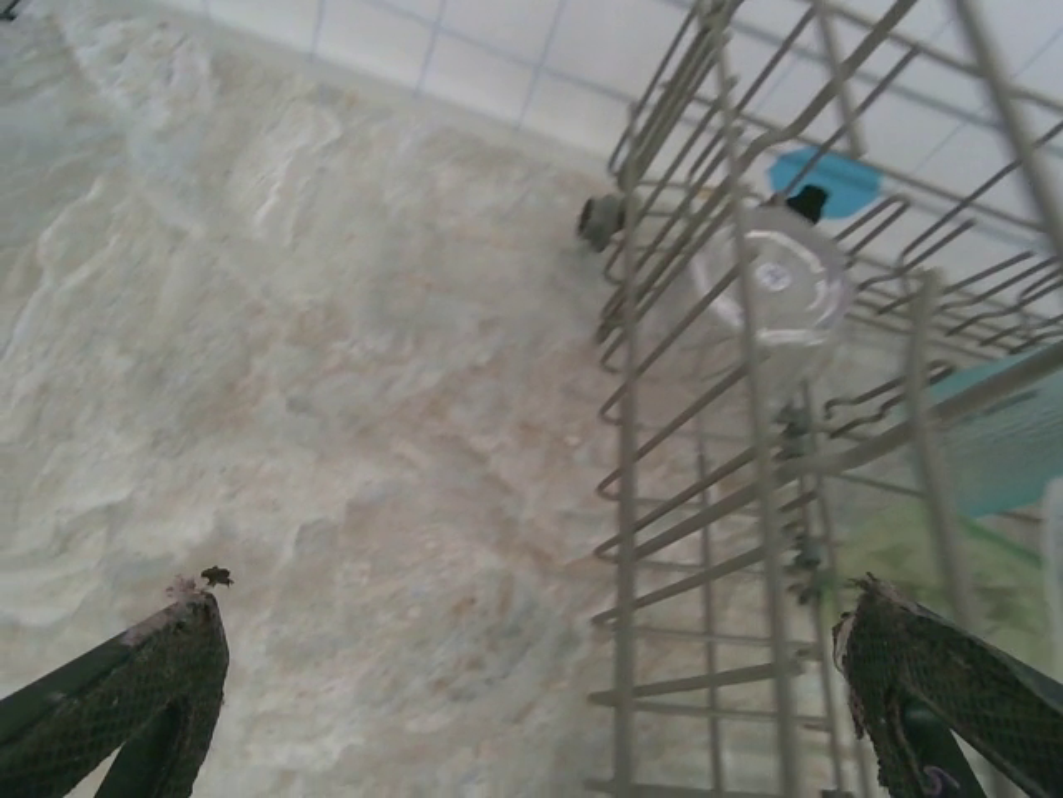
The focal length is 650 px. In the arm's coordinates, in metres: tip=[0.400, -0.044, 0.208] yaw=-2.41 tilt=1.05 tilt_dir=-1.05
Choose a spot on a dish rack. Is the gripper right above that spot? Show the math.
Dish rack: pixel (733, 627)
Going straight down, the gripper lands at: (371, 725)
Error right in the picture: about 0.173 m
Error up in the picture: about 0.048 m
Picture right, in the arm's axes = (cos(yaw), sin(yaw)) = (cos(-2.41), sin(-2.41)) = (-0.744, -0.668)
Picture up, in the arm's axes = (-sin(yaw), cos(yaw)) = (0.668, -0.744)
Move = error right * picture right + error up * picture up = 0.173 * (-0.744, -0.668) + 0.048 * (0.668, -0.744) = (-0.097, -0.151) m
Target = tip + move = (0.400, -0.044) + (-0.097, -0.151) = (0.303, -0.195) m
Distance to move = sqrt((-0.097)^2 + (-0.151)^2) = 0.179 m
Lined up (within 0.02 m)? 0.179 >= 0.02, so no
